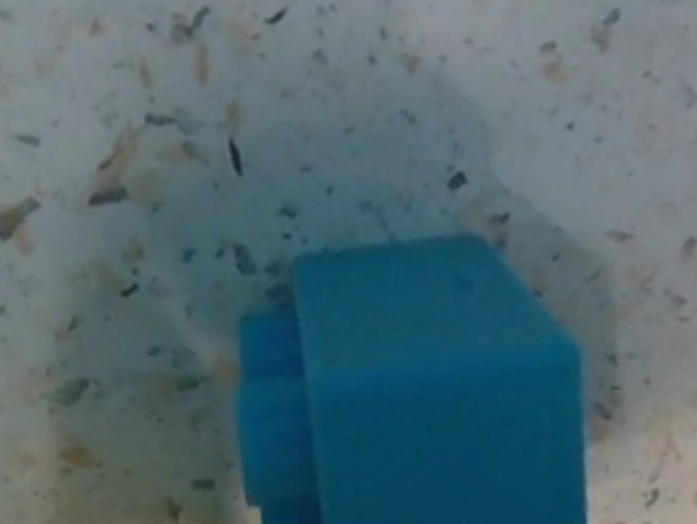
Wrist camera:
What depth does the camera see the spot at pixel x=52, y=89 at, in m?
0.091 metres
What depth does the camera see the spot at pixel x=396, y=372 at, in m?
0.069 metres
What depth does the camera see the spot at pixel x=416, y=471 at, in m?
0.070 metres
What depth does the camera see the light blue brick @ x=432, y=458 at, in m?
0.070 metres
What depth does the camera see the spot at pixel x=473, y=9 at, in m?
0.092 metres
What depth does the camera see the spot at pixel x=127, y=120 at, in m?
0.092 metres
